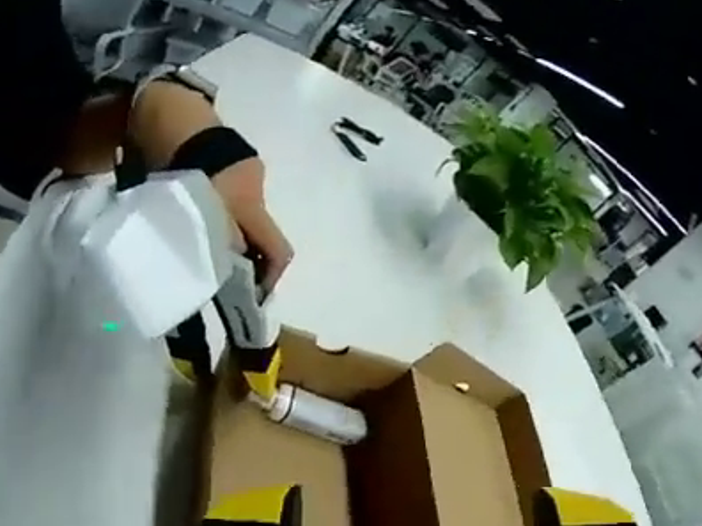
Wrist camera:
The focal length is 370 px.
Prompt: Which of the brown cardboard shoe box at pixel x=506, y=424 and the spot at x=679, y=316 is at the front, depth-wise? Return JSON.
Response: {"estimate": "brown cardboard shoe box at pixel x=506, y=424"}

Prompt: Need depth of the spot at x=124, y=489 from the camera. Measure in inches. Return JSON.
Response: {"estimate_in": 7.6}

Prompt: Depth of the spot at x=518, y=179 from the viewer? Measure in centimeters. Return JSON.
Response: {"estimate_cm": 56.5}

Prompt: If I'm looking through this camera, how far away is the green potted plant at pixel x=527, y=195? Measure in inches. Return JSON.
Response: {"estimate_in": 22.2}

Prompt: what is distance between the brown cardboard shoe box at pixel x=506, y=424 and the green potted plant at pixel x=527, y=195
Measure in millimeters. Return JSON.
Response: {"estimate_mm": 381}

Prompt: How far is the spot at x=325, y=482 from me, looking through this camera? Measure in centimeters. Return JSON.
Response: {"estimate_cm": 28.0}

